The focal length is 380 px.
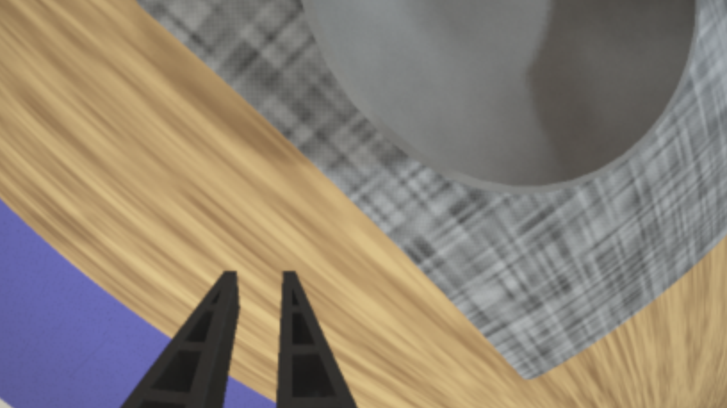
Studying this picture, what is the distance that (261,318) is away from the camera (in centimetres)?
19.5

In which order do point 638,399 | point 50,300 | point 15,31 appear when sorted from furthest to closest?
point 50,300 → point 638,399 → point 15,31

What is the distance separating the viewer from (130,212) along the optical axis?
0.158 m

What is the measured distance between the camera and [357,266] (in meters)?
0.179

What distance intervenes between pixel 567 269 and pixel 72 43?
266 mm

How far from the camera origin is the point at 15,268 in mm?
1248

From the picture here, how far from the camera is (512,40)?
126 mm

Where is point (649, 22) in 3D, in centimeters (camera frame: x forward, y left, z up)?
(10.7, -11.4, 6.8)

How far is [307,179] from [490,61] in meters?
0.087

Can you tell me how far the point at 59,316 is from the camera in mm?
1411

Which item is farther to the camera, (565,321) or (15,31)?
(565,321)

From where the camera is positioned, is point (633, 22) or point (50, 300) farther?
point (50, 300)

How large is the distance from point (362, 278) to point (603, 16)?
160mm

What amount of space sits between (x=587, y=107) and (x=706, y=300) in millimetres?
256

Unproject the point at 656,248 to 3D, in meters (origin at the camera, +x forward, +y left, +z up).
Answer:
(0.188, -0.185, -0.026)

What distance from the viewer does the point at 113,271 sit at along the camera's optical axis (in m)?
0.176

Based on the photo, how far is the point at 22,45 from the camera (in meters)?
0.110

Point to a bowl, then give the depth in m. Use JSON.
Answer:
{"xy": [503, 22], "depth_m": 0.122}
